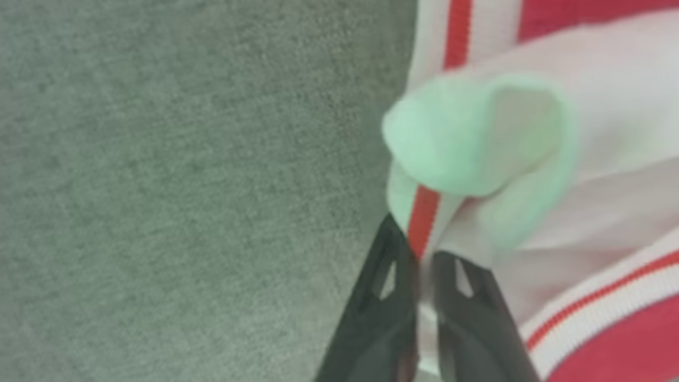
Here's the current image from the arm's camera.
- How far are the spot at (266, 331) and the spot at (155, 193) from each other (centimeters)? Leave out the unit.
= 4.2
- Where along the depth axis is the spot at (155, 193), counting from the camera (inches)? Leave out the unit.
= 4.6
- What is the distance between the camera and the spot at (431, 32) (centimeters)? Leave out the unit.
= 9.9
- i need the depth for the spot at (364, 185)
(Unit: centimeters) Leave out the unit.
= 11.7
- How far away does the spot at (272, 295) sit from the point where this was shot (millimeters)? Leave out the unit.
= 131
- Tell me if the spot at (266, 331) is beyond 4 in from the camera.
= Yes
